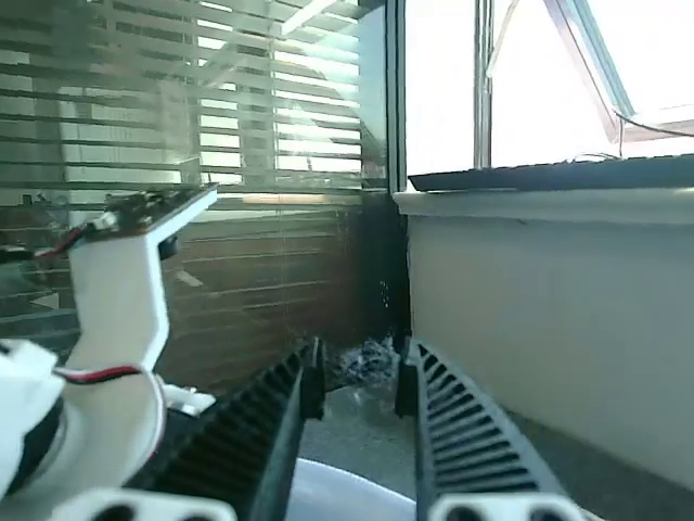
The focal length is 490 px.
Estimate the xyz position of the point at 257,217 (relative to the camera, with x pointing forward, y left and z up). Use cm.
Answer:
(63.6, 13.2, 5.6)

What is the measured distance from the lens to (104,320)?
154 millimetres

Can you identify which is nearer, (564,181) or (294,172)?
(564,181)

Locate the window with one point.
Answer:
[543, 81]

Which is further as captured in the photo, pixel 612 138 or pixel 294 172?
pixel 612 138

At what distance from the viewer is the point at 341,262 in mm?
697

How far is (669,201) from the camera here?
0.377 meters

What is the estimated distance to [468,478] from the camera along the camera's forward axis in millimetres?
81

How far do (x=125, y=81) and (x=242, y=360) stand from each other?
362 mm

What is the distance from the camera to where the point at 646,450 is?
1.501 feet

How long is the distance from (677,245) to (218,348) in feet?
1.689

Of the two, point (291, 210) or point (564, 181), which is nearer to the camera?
point (564, 181)

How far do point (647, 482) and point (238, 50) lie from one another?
635 millimetres

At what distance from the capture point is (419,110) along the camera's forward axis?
69.5 cm

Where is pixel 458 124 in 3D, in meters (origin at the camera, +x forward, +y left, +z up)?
(0.742, -0.150, 0.207)

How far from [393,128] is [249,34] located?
0.220 meters

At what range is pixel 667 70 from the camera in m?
0.786

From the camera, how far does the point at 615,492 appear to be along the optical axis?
1.421ft
